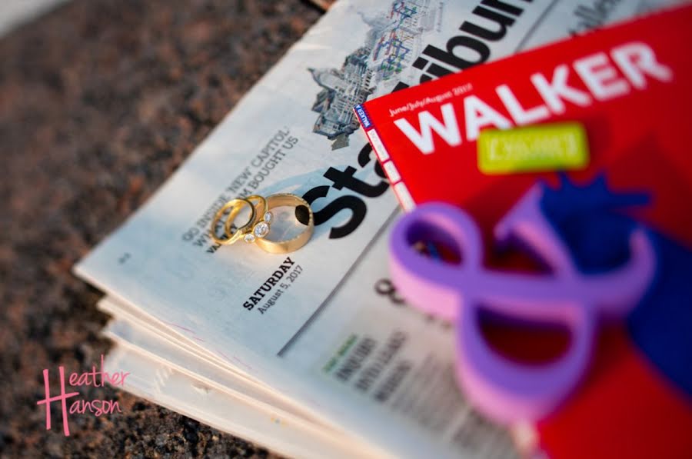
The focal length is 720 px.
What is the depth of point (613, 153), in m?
0.231
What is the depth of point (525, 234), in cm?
21.3
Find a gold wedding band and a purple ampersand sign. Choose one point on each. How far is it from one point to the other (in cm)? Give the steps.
Gold wedding band: at (293, 241), depth ≈ 25.9 cm
Purple ampersand sign: at (514, 301), depth ≈ 20.3 cm
Gap in the image plane ≈ 6.8 cm
Depth gap = 25.9 − 20.3 = 5.6 cm
Total distance = √(gap in the image plane² + depth gap²) = √(6.8² + 5.6²) = 8.8 cm
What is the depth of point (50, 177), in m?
0.368
